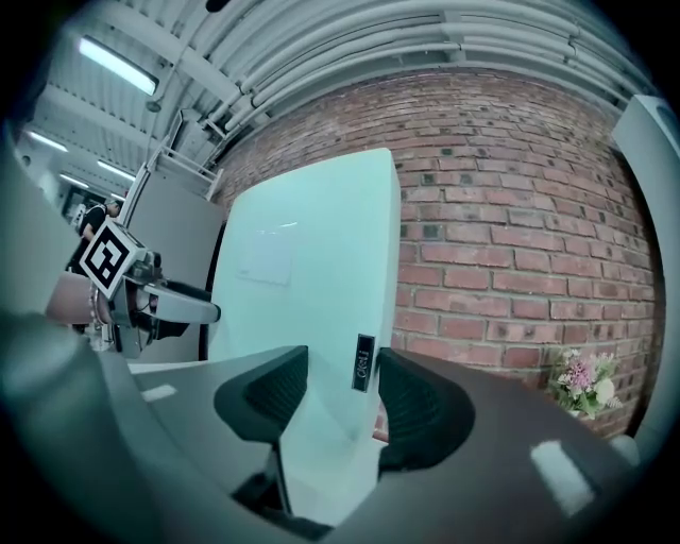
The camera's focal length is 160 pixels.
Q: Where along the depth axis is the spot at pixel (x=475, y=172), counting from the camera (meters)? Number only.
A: 0.350
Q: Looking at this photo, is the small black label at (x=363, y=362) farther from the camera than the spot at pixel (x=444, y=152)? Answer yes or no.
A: no
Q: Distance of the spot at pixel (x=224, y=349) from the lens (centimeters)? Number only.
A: 13.8
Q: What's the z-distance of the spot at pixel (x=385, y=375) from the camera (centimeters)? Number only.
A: 8.2
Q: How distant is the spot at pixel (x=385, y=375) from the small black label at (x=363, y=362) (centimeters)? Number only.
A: 1.5
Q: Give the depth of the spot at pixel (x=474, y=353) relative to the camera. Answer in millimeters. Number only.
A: 282
